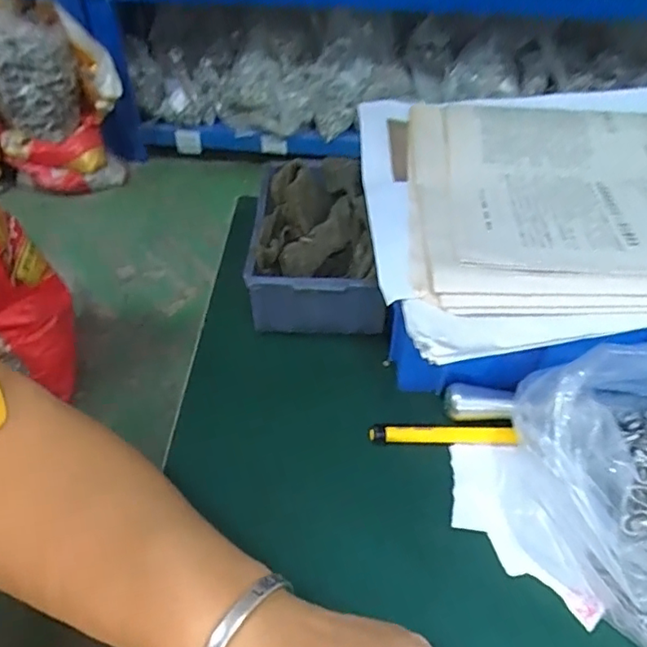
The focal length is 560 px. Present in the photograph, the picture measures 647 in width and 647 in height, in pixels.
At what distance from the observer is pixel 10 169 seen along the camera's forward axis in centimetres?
228.6

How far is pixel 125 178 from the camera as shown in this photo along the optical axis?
215.3cm

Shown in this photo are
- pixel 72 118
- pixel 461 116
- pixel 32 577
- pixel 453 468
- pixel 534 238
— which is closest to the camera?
pixel 32 577

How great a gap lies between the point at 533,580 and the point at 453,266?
0.160 meters

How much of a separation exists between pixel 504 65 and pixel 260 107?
0.771m

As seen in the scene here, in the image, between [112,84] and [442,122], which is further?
[112,84]

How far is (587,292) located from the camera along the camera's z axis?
259 millimetres

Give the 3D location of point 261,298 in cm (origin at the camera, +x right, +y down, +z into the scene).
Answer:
(-3.9, -1.6, 35.0)

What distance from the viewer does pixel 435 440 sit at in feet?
1.068

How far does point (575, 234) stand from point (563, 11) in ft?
4.775

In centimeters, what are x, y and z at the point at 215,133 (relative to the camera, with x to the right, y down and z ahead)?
(-40.6, -71.5, 209.1)

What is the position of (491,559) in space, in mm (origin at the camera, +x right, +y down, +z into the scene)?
(85, 119, 281)

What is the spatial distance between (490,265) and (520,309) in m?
0.026

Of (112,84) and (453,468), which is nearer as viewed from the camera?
(453,468)

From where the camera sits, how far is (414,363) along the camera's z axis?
34.3cm

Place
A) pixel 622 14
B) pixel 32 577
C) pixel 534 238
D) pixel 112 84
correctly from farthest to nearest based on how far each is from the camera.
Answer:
pixel 112 84, pixel 622 14, pixel 534 238, pixel 32 577

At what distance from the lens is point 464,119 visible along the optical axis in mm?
365

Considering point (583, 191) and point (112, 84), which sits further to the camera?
point (112, 84)

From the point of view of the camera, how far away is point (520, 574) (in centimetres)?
27.8

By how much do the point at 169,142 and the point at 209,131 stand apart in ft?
0.725

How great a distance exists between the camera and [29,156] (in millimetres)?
2151

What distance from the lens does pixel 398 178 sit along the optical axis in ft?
1.157
